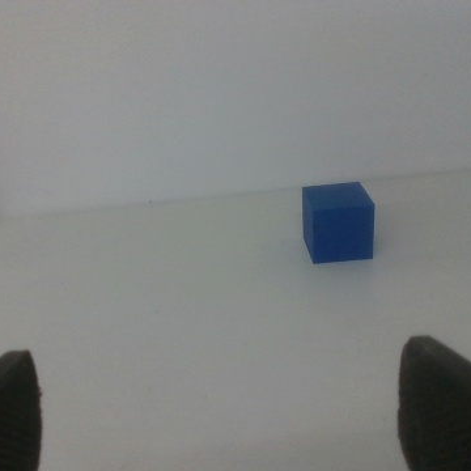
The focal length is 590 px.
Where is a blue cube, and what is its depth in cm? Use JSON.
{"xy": [338, 204], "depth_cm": 47.9}
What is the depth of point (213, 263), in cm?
51.5
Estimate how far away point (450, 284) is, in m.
0.449
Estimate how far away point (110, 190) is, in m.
0.632
